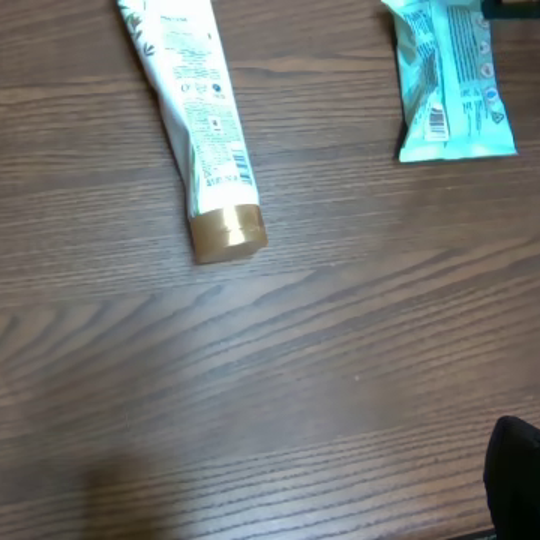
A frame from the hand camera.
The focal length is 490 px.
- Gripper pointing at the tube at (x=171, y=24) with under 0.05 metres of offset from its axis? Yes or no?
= No
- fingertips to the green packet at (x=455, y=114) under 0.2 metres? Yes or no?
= No
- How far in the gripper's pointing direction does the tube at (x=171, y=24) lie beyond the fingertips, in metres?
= 0.301
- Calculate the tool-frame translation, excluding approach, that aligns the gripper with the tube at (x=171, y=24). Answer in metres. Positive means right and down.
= [-0.035, -0.078]
